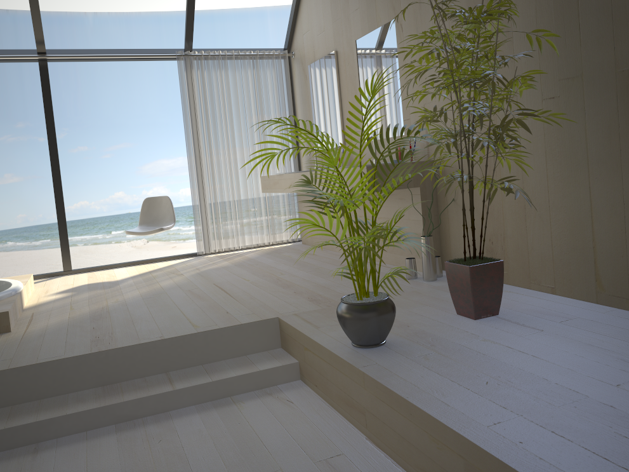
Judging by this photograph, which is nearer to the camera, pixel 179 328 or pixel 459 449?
pixel 459 449

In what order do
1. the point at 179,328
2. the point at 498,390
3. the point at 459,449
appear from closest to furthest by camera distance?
the point at 459,449 < the point at 498,390 < the point at 179,328

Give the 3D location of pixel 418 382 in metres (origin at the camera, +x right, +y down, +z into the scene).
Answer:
(0.37, 0.51, 2.01)

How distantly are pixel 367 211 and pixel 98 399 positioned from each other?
263 centimetres

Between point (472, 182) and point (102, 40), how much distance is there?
14546 millimetres

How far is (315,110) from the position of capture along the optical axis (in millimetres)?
5612

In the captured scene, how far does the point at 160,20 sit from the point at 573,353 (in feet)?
50.4

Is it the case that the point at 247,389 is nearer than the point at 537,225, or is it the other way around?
the point at 247,389

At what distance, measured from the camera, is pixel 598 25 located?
2.53 m

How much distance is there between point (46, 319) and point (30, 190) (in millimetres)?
12248

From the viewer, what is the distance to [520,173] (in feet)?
10.3

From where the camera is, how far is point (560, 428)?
1592mm

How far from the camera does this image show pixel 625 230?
2568 mm

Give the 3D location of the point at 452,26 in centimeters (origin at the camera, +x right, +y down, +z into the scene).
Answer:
(68, -103, 271)

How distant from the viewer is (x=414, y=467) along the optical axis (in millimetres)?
1888

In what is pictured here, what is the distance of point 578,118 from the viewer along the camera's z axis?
2.71 m

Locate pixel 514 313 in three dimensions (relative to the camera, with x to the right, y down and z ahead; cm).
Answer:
(97, 37, 274)

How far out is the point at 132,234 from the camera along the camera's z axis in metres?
5.06

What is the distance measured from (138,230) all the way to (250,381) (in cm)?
278

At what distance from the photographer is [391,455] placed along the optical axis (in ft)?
6.66

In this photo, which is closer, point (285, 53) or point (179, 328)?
point (179, 328)

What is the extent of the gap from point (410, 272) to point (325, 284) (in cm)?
57

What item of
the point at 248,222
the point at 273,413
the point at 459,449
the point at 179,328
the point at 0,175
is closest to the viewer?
the point at 459,449
